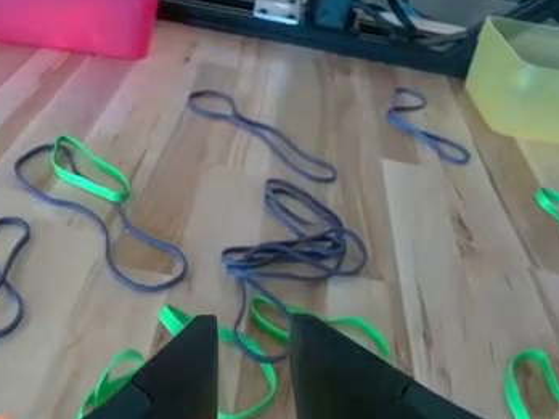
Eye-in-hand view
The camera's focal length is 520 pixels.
1. How far off is the pink basket @ column 71, row 4 from whoever took this picture? Report lengths in mm. Answer in JSON.
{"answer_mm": 442}
2. My camera shows the pink basket @ column 71, row 4; should I move up or down in this frame to point straight at it? Answer in JSON.
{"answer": "up"}
3. So is the pink basket @ column 71, row 4 left of the fingers, or right of them? Answer in JSON.
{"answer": "left"}
